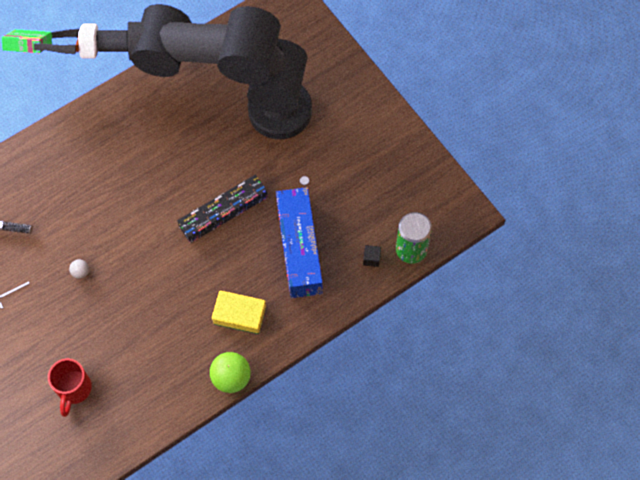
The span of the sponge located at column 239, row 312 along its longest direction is 0.1 m.
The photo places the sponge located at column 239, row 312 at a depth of 2.4 m.
